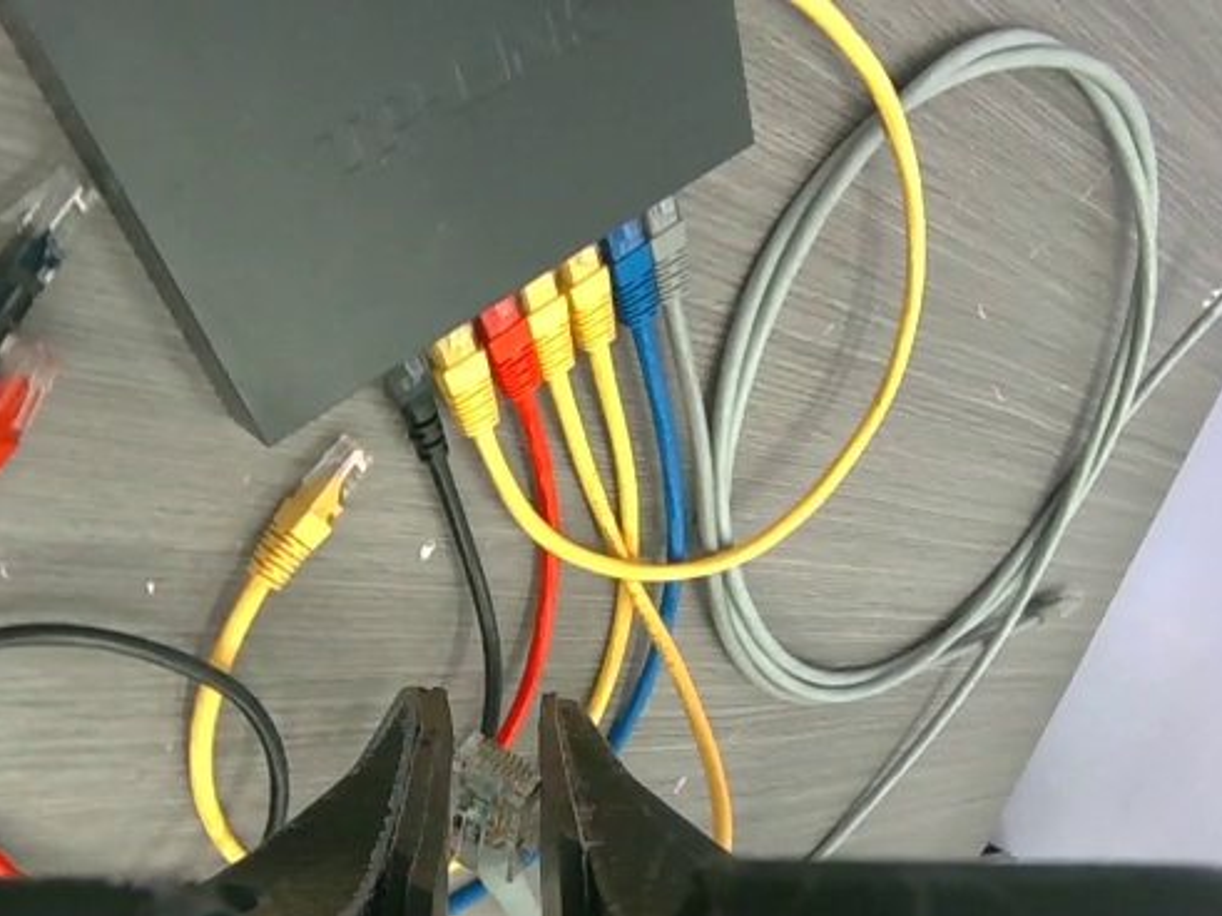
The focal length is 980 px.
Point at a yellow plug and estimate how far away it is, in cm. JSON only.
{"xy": [304, 521], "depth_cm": 24.9}
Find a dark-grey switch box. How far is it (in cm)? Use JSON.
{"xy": [332, 175], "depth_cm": 20.5}
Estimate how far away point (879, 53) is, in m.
0.310
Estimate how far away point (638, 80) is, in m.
0.236
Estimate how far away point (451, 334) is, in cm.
24.6
